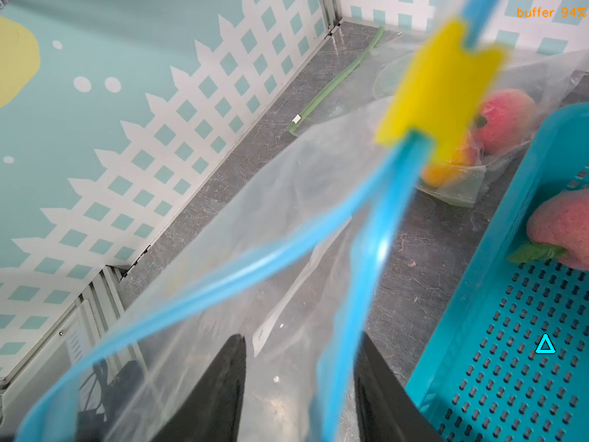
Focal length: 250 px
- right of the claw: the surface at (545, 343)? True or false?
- True.
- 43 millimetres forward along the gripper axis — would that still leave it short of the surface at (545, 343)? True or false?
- True.
